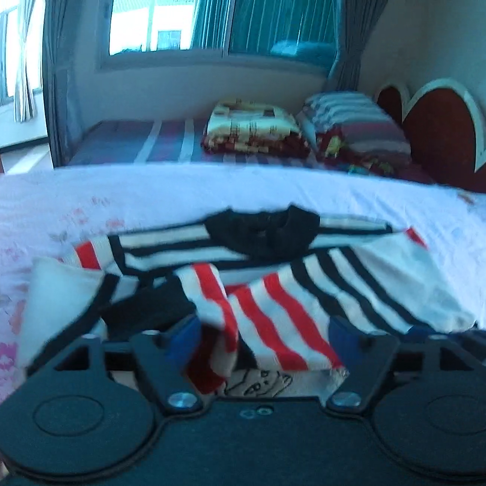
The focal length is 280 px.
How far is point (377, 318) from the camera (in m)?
0.253
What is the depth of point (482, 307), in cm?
30.5
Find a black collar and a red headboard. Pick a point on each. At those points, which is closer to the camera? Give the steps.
Black collar: pixel (282, 235), depth ≈ 34.7 cm
Red headboard: pixel (441, 120), depth ≈ 123.3 cm
Compare the depths: 34.7 < 123.3
Closer: black collar
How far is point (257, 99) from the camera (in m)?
1.655
